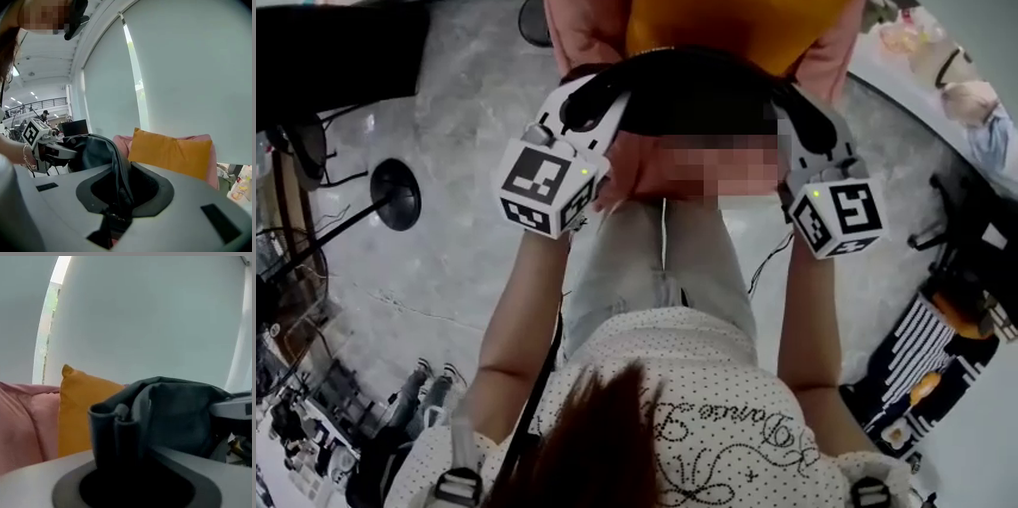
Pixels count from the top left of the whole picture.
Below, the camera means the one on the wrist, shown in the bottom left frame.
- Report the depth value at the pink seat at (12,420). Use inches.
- 10.4 inches.
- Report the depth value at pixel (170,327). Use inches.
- 30.4 inches.
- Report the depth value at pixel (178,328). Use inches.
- 31.6 inches.
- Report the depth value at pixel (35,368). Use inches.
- 21.0 inches.
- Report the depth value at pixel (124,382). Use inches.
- 29.9 inches.
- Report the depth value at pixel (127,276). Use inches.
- 22.4 inches.
